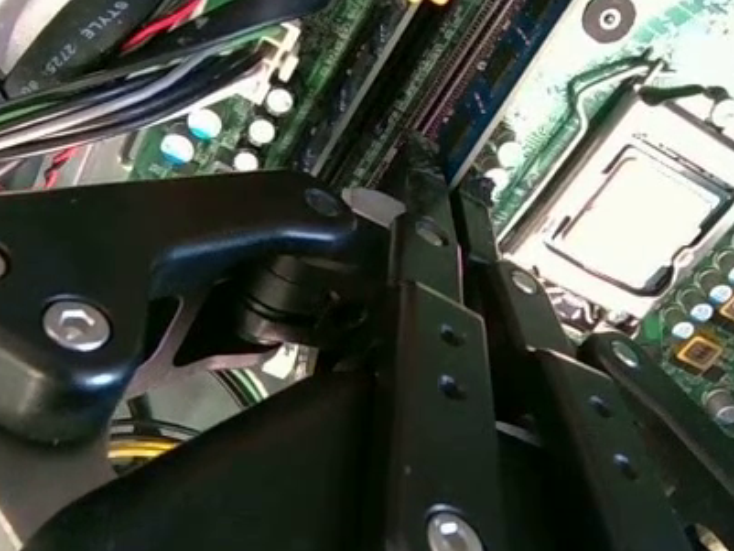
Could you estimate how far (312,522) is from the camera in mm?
69

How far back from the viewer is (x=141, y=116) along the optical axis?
0.117 meters

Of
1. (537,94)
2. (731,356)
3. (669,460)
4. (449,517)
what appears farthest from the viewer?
(731,356)

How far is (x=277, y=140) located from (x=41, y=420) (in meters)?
0.110

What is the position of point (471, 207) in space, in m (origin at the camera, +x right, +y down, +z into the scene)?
(0.021, -0.014, 0.145)

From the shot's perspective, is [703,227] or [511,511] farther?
[703,227]

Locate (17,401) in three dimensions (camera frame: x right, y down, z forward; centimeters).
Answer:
(-3.2, 1.1, 6.7)

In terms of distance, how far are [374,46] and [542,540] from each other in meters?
0.102

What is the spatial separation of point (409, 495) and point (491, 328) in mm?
54

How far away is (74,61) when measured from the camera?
11.0 cm

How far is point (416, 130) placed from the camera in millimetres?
168

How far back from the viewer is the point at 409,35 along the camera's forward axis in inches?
6.25

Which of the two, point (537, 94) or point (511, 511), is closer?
point (511, 511)

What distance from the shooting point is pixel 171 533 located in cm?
6.2

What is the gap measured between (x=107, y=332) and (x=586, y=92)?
0.435ft

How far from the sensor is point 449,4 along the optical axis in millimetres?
155

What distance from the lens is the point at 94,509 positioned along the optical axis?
0.203ft

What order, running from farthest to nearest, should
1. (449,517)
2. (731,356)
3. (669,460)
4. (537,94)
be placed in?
(731,356) → (537,94) → (669,460) → (449,517)

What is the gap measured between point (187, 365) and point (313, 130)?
0.072 metres

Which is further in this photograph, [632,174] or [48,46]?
[632,174]

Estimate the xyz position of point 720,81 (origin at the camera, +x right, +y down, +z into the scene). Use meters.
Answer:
(0.083, -0.046, 0.168)

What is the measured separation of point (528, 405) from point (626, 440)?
0.047 feet

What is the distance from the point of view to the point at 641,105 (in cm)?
16.7
